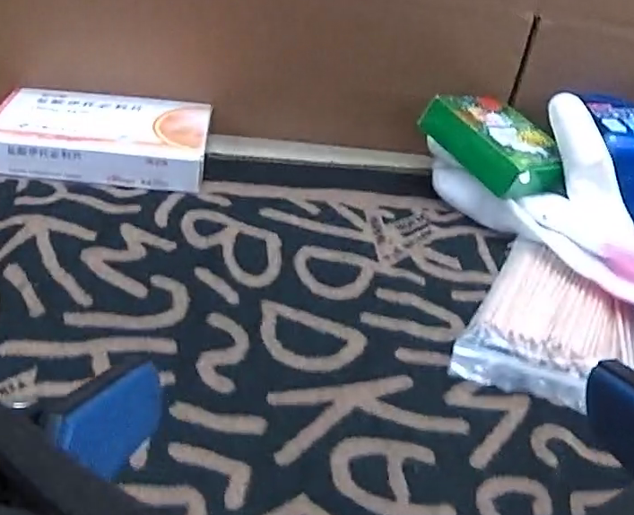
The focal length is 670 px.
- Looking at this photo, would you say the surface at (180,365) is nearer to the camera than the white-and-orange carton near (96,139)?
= yes
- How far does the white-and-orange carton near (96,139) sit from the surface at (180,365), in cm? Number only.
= 12.7
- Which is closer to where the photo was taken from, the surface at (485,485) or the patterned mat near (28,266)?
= surface at (485,485)
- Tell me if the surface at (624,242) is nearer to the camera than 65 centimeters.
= yes
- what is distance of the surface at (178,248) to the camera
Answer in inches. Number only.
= 10.9
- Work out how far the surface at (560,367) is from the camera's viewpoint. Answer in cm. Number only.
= 24.5
